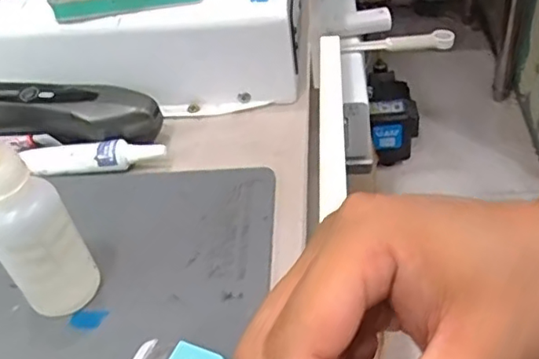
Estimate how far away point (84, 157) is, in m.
0.35
